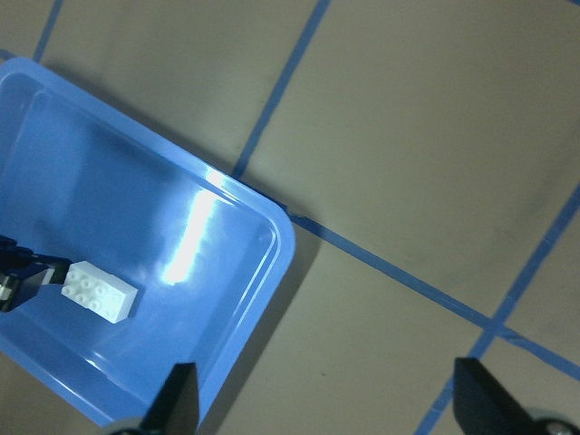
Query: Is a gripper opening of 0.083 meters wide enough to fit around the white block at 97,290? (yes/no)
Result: Yes
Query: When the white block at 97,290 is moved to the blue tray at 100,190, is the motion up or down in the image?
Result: Up
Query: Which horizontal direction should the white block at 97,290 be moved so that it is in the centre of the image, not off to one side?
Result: Right
